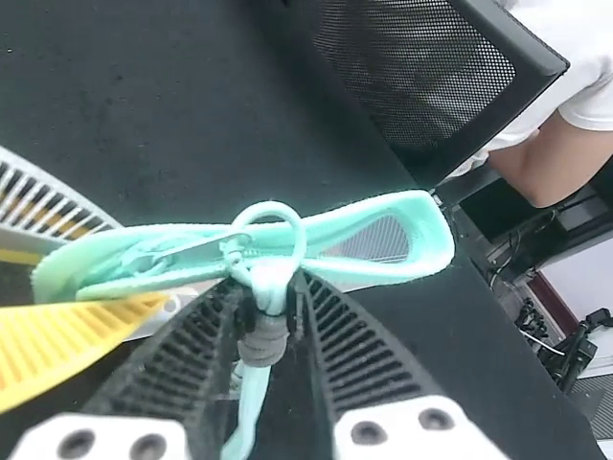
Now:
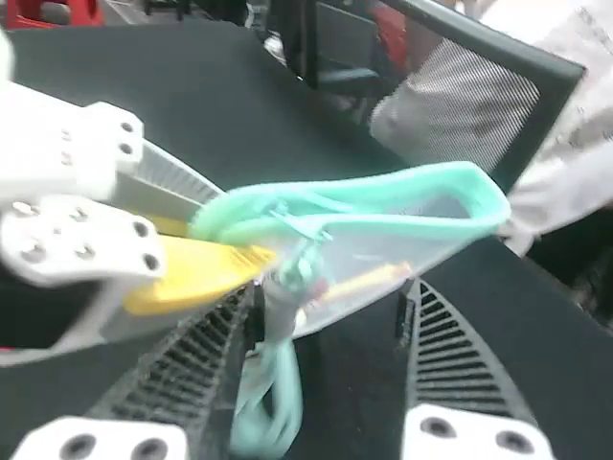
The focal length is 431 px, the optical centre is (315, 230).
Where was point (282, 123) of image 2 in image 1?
[241, 57]
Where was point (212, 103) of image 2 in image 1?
[162, 13]
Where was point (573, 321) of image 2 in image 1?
[491, 333]
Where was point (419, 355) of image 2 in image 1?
on the gripper
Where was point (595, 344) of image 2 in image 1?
[505, 359]
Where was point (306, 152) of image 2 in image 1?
[262, 100]
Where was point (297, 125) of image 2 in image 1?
[259, 63]
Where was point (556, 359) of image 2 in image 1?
[466, 370]
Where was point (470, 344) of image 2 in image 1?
on the gripper
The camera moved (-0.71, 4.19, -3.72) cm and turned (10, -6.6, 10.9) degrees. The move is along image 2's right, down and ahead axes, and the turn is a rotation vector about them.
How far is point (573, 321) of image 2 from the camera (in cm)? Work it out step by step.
Same point in image 1: (491, 333)
Lens distortion: small
Corrected for the turn = (491, 333) rotated by (-10, 6.6, -10.9) degrees = (590, 380)
Disparity in y = 380 - 321 = 59 px
Pixels from centre = 380 - 230 = 150 px
Depth = (focal length * move down - pixels from centre * move ahead) / disparity = (431 * 4.19 - 150 * (-3.72)) / 59 = (1805.89 - (-558)) / 59 = 2363.89 / 59 = 40.1 cm
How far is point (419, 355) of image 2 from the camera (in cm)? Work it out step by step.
Same point in image 1: it moves with the camera, so can't triangulate
Estimated depth ≈ 9.7 cm
